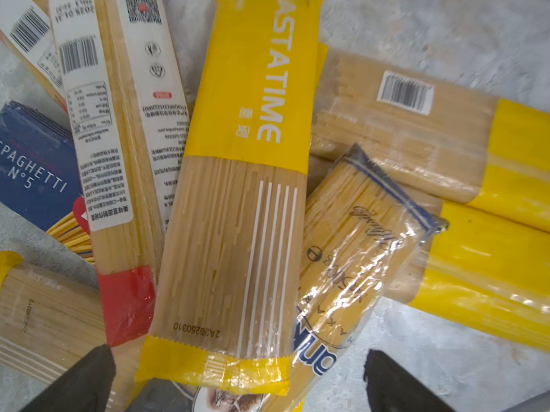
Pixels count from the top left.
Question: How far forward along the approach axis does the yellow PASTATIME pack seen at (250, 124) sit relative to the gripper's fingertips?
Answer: 118 mm along the approach axis.

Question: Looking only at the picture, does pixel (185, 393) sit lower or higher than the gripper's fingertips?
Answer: In the picture, pixel (185, 393) appears lower than the gripper's fingertips.

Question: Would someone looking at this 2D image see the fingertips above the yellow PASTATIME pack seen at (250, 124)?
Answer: No.

